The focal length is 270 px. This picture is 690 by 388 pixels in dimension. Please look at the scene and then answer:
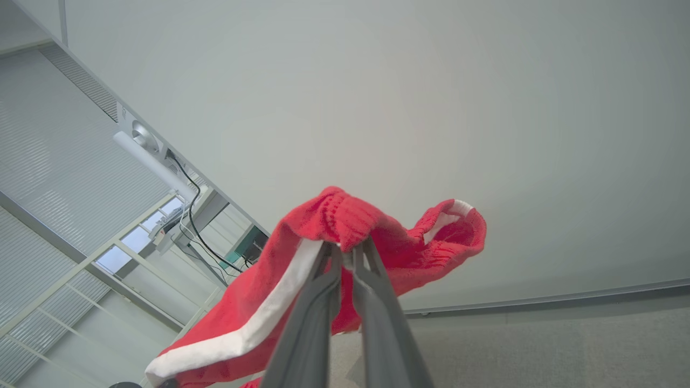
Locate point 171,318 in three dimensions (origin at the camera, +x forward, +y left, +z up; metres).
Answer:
(1.555, 1.030, -0.614)

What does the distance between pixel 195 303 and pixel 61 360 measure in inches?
25.10

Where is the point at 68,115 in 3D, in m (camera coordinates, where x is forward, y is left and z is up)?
(1.392, 1.525, 0.555)

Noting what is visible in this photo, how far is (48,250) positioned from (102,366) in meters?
0.650

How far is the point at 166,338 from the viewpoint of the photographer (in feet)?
5.012

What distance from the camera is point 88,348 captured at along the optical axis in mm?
1296

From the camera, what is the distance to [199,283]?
5.576 feet

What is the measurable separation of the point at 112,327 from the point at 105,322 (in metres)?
0.046

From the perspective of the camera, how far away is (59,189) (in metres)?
1.329

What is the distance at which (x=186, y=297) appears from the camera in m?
1.605

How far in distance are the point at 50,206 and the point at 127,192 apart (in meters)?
0.339

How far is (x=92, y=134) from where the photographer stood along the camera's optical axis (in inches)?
57.59

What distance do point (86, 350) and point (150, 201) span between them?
84.3 centimetres

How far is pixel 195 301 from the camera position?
1.661m

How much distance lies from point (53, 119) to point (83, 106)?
16.7 cm

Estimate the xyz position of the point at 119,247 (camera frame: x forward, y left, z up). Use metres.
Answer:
(1.447, 1.256, -0.175)

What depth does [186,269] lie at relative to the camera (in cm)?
167.2

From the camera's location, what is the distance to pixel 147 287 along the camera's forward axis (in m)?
1.522
